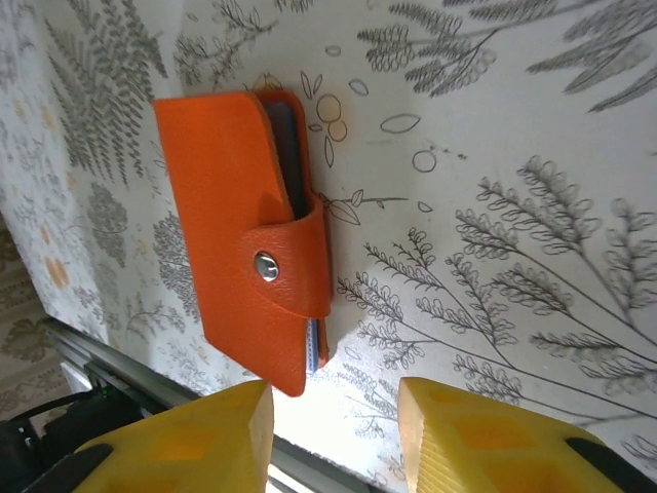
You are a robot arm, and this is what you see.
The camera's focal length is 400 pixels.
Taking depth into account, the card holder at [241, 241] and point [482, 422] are 8.9 centimeters apart.
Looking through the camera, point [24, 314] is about 58.5 centimeters away.
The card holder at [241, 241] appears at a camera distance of 13.1 centimeters.
